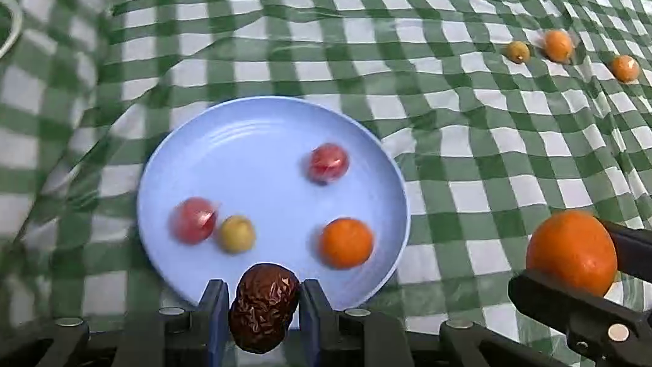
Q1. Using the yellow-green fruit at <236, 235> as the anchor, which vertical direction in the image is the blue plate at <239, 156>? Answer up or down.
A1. up

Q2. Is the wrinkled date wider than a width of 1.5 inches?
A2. no

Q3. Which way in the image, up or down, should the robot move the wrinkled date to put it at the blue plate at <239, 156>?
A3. up

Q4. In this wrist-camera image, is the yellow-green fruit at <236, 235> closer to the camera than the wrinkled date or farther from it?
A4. farther

